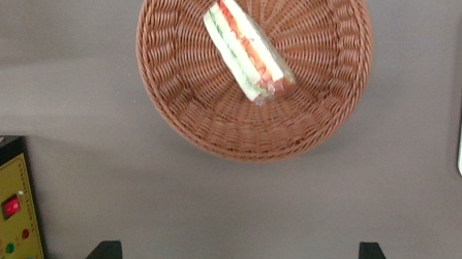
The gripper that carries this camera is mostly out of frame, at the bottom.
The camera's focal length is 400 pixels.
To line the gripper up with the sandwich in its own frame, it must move 8.2 cm up.
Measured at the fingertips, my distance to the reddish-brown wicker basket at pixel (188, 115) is 39.9 cm.
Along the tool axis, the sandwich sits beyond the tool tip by 30.8 cm.
